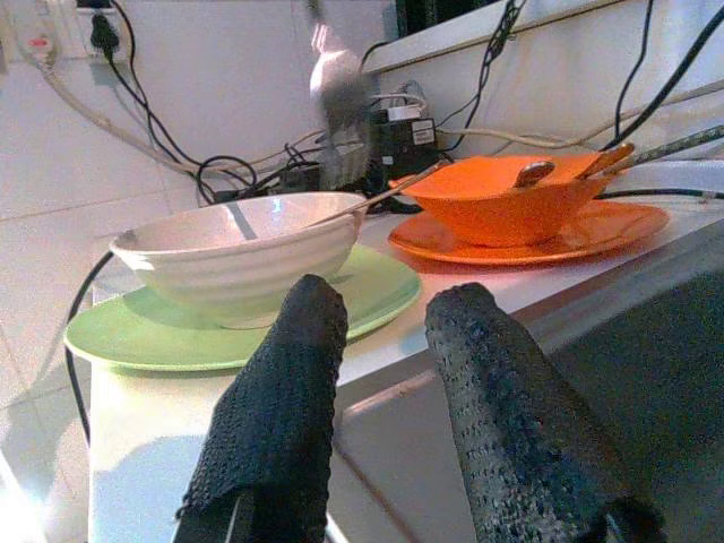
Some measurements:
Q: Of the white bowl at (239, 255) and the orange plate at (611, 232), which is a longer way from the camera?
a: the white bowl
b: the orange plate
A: b: the orange plate
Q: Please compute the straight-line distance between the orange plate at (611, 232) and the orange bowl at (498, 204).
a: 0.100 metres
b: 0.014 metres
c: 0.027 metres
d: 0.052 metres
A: a: 0.100 metres
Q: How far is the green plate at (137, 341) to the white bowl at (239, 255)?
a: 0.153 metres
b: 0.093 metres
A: b: 0.093 metres
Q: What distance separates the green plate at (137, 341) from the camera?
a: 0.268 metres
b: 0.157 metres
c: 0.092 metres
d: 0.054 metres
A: a: 0.268 metres
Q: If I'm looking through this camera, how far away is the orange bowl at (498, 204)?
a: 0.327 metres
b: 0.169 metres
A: a: 0.327 metres
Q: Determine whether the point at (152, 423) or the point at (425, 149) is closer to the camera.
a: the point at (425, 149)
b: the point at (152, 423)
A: b: the point at (152, 423)
